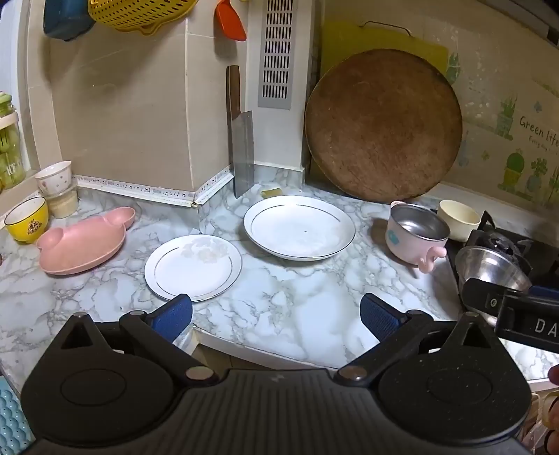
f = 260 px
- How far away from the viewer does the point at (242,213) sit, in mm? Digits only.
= 561
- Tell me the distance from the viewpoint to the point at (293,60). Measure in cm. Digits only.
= 50.0
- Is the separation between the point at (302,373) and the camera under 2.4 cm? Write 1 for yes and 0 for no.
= 0
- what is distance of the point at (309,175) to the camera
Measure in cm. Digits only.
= 72.7
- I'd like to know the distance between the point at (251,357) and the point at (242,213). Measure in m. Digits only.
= 0.328
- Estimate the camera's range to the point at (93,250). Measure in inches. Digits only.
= 16.5
